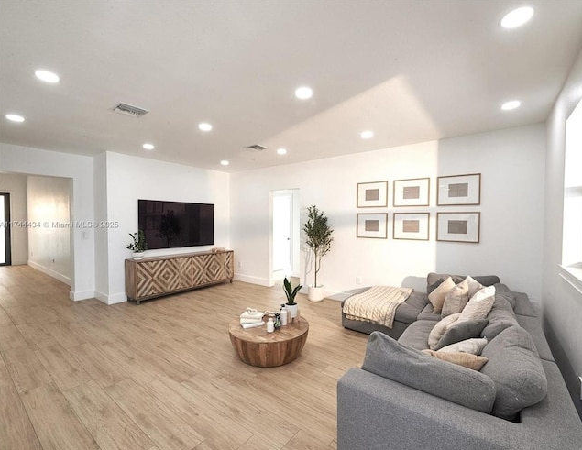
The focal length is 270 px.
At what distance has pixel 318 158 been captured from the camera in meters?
4.94

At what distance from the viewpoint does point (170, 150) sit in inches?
173

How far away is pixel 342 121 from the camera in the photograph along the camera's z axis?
3103mm

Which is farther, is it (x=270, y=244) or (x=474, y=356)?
(x=270, y=244)

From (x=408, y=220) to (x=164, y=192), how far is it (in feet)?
14.6

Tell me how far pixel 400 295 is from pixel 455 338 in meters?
1.72

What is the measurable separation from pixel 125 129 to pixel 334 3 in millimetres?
3043

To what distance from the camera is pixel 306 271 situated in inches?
207

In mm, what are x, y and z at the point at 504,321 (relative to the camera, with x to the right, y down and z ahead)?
(1448, 653, 1829)

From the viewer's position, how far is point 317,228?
4739 millimetres

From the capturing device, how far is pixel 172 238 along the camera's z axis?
17.6ft

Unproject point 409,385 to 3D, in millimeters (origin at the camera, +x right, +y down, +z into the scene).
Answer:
(567, 770, 1293)

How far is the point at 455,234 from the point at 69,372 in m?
4.69

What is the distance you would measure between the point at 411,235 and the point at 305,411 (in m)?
2.93

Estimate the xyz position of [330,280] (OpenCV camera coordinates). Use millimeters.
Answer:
(719, 1023, 4927)

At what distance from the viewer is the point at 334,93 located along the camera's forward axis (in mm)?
2399

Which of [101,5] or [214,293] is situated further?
[214,293]

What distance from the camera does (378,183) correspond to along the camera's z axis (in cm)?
436

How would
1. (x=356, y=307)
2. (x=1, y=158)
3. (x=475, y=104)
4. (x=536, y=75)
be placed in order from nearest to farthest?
(x=536, y=75), (x=475, y=104), (x=356, y=307), (x=1, y=158)

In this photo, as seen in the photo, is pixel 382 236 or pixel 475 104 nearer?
pixel 475 104

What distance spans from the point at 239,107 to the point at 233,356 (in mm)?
2572

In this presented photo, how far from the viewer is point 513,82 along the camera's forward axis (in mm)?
2209

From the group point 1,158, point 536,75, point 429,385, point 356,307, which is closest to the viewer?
point 429,385
